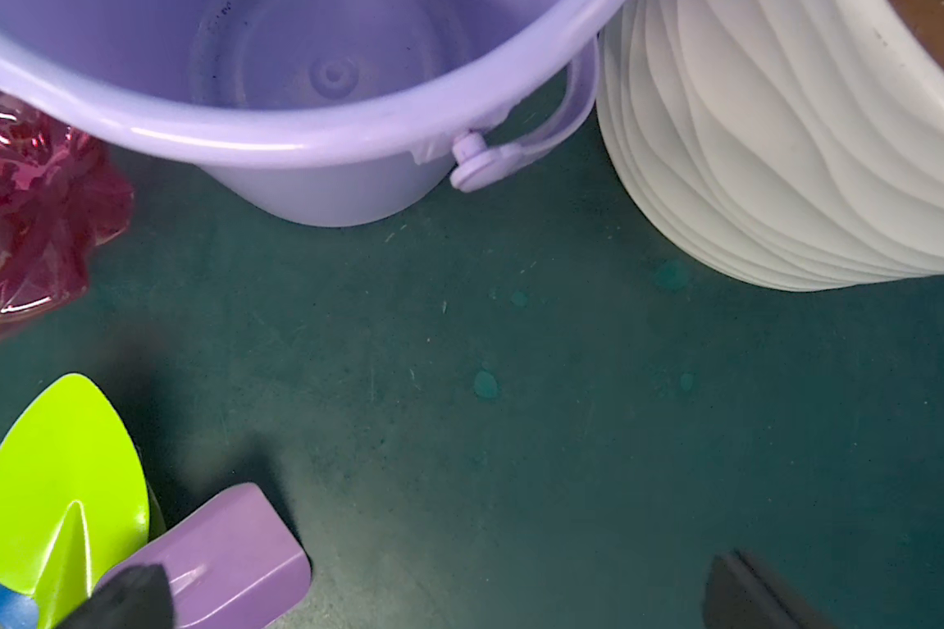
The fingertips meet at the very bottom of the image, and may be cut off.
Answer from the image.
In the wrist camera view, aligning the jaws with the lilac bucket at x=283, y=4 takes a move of 3.1 inches to the left and 3.3 inches up.
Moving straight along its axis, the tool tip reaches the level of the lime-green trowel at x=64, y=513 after 4.7 inches.
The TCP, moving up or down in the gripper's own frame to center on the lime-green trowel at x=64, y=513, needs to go 4.3 inches down.
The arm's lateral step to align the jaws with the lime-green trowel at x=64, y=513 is 6.5 inches to the left.
